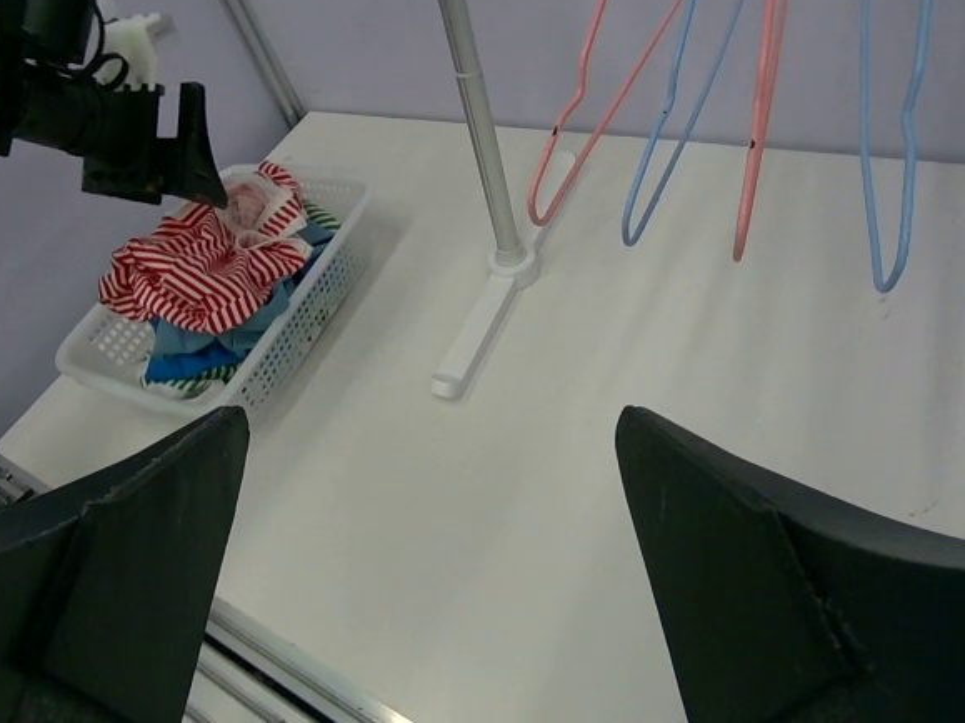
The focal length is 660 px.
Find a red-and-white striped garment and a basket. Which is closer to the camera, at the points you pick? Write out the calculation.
Red-and-white striped garment: at (185, 274), depth ≈ 62.3 cm
Basket: at (100, 355), depth ≈ 74.7 cm
Depths: 62.3 < 74.7
Closer to the camera: red-and-white striped garment
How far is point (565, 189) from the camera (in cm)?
79.5
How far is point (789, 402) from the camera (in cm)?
55.8
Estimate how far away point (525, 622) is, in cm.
50.6
